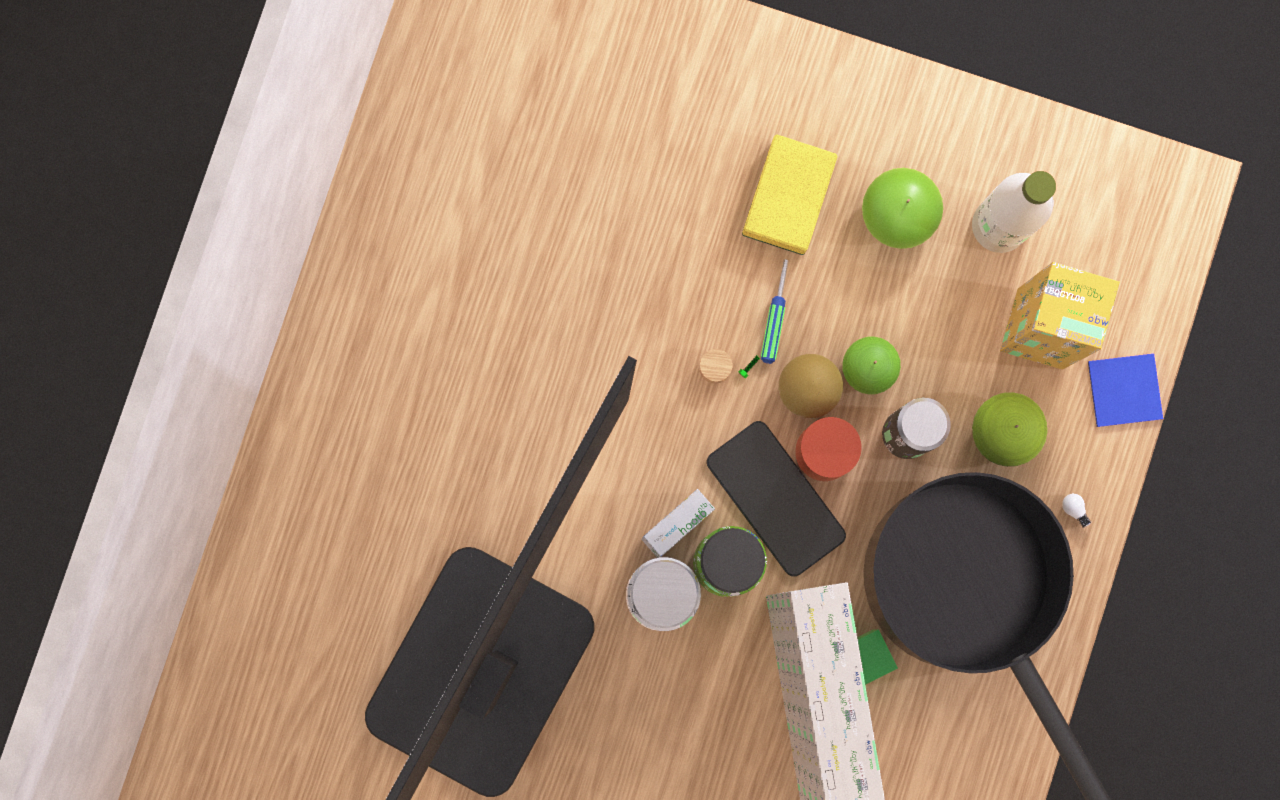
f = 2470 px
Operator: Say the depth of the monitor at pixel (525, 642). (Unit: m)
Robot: approx. 2.55 m
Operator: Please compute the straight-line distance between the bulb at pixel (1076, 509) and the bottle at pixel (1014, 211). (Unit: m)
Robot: approx. 0.33 m
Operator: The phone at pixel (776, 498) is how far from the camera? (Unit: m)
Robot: approx. 2.57 m
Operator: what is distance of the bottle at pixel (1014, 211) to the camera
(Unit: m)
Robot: approx. 2.44 m
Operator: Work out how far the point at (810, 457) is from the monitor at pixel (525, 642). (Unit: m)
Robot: approx. 0.35 m
